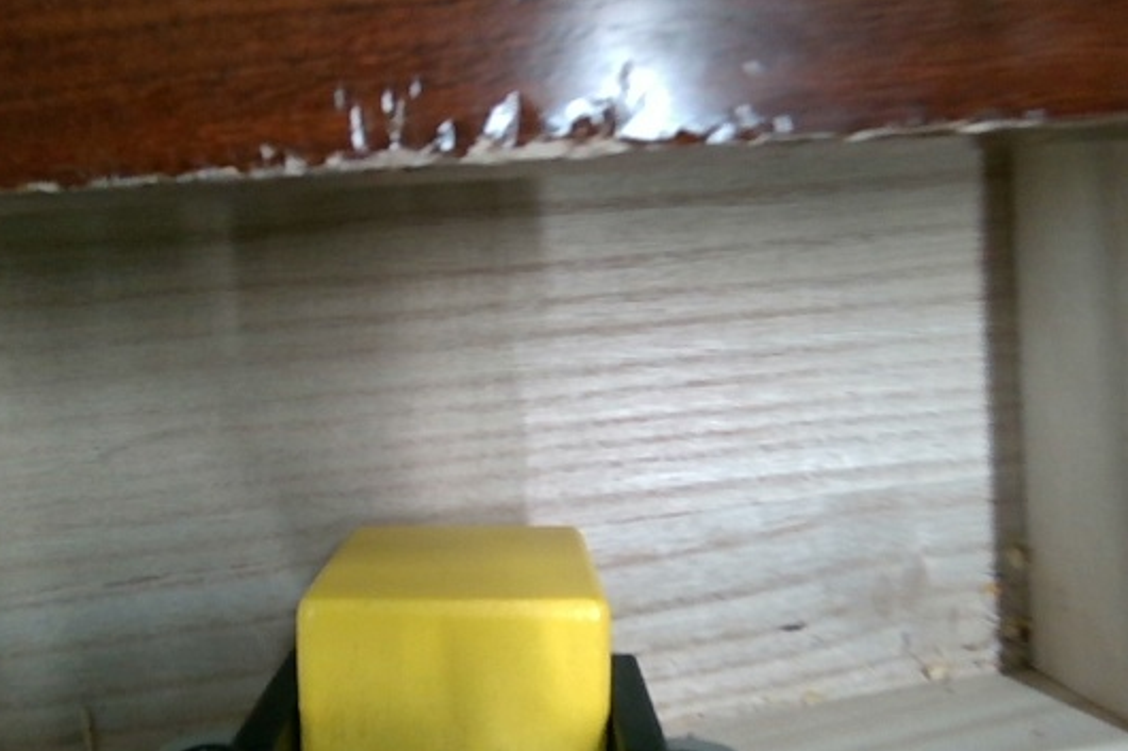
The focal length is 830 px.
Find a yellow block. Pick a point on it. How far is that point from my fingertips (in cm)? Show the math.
Where the fingertips would meet: at (468, 698), depth ≈ 16.4 cm
Yellow block: at (454, 641), depth ≈ 13.2 cm
Forward = object depth - fingertip depth = 13.2 - 16.4 = -3.2 cm
Right of the fingertips ≈ 0.0 cm
Down from the fingertips ≈ -2.1 cm
Straight-line distance = √(forward² + right² + down²) = √((-3.2)² + 0.0² + (-2.1)²) = 3.8 cm
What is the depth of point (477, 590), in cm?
13.9
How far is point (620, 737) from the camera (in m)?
0.126
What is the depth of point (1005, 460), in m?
0.214
